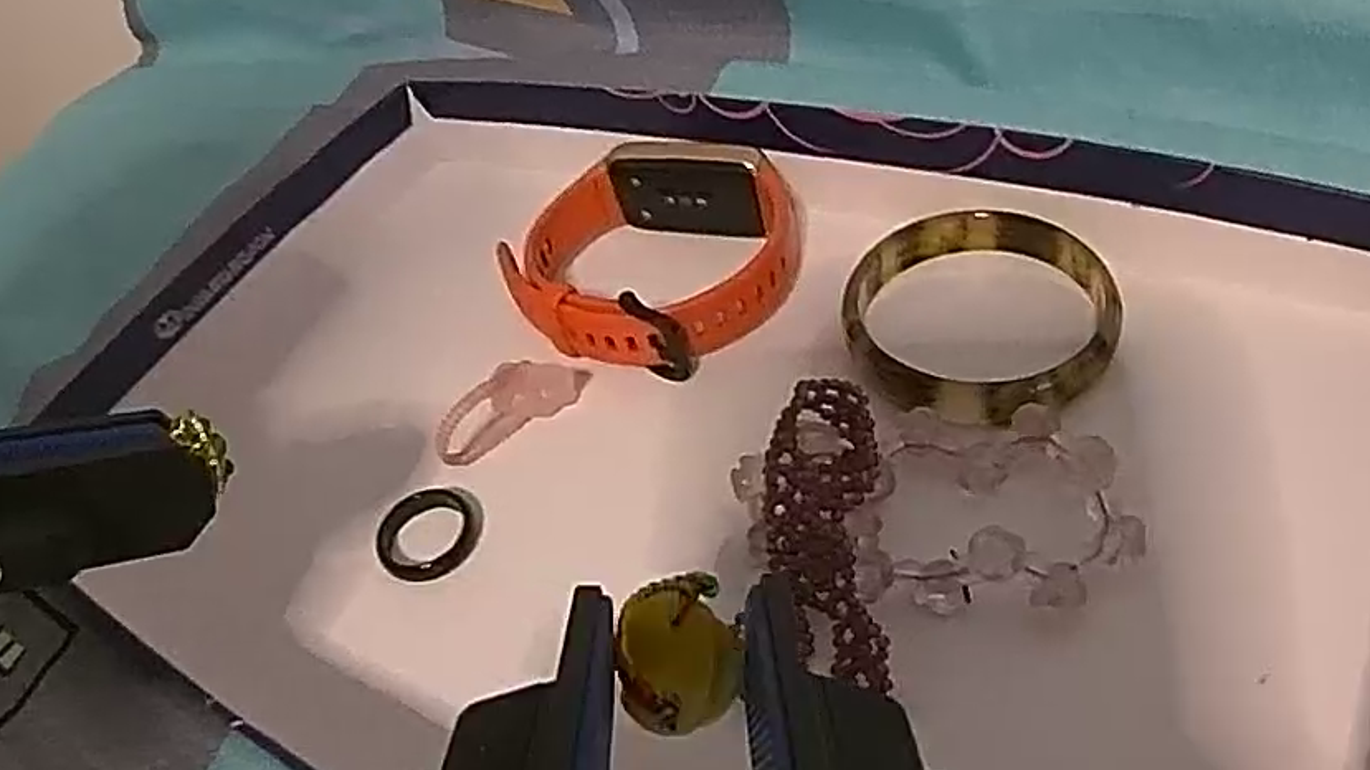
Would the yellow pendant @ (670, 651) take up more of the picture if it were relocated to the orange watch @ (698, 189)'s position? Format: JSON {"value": "no"}
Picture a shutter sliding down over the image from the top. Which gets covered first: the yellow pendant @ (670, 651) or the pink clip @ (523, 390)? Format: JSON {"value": "the pink clip"}
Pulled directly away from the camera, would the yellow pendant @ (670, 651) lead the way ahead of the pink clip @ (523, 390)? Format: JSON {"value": "no"}
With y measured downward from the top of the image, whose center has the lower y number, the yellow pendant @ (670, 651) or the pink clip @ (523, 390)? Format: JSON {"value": "the pink clip"}
